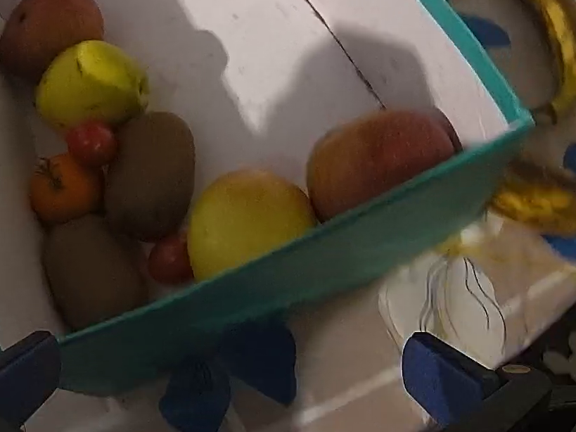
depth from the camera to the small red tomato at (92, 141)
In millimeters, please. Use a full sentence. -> The small red tomato at (92, 141) lies at roughly 257 millimeters from the camera.
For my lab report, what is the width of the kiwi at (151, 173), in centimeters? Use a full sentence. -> Width-wise, the kiwi at (151, 173) comes in at 4.4 centimeters.
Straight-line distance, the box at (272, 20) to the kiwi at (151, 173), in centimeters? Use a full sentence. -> The Euclidean distance from the box at (272, 20) to the kiwi at (151, 173) measures 14.5 centimeters.
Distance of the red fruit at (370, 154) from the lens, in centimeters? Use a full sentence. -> The distance between the lens and the red fruit at (370, 154) is 20.5 centimeters.
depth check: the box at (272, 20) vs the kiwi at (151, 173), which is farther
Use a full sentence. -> Out of the box at (272, 20) and the kiwi at (151, 173), the one further from the camera is the box.
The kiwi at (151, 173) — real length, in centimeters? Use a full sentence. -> The overall length of the kiwi at (151, 173) works out to 6.9 centimeters.
